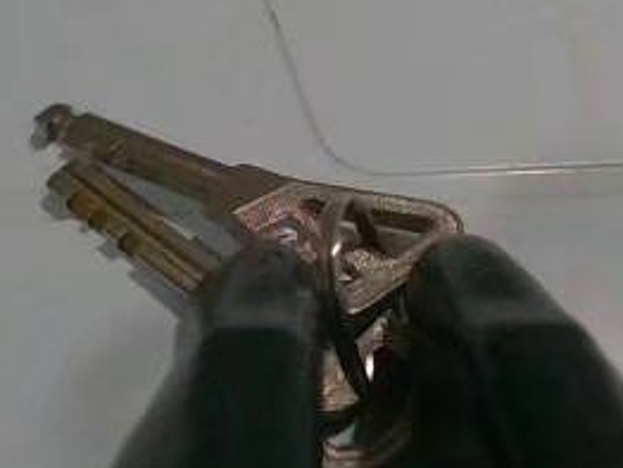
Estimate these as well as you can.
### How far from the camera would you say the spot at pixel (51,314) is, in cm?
10.9 cm

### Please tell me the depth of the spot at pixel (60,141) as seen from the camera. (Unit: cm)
12.6 cm

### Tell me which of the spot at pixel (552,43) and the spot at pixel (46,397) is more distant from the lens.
the spot at pixel (552,43)

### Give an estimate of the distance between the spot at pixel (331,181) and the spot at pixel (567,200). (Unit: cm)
3.1 cm

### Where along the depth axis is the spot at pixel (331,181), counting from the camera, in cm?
12.3 cm

